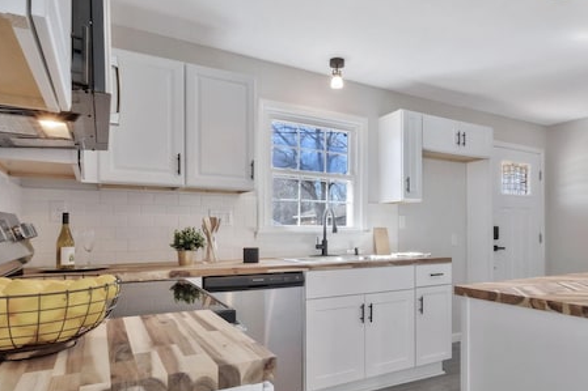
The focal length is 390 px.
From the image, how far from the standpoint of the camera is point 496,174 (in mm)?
4469

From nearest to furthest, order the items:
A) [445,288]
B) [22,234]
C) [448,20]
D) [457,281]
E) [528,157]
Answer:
[22,234] → [448,20] → [445,288] → [457,281] → [528,157]

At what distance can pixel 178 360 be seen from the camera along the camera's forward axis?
657mm

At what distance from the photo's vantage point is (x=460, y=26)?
263cm

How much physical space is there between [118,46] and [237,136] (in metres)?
0.98

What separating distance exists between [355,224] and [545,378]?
229 centimetres

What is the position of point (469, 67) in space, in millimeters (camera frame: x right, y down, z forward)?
(1467, -1060, 3252)

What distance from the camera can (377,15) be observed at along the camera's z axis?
2518 mm

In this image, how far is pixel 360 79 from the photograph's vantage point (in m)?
3.54

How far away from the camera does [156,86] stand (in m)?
2.56

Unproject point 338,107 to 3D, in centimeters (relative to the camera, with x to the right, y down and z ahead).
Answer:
(40, -76, 351)

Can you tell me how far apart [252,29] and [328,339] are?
2140mm

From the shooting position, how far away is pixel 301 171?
335 centimetres

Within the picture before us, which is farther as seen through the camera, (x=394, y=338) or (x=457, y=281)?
(x=457, y=281)

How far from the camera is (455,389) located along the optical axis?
2688 mm

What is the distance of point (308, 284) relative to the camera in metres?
2.52

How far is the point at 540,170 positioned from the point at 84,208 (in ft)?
16.1

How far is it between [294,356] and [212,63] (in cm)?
216

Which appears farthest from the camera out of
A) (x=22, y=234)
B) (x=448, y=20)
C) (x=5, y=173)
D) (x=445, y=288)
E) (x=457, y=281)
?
(x=457, y=281)

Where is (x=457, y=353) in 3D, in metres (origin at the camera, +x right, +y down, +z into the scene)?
(1.55, 1.50, 3.52)

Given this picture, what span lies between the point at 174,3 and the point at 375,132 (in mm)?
1942

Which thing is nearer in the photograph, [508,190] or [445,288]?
[445,288]

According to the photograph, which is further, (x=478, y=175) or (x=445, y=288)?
(x=478, y=175)
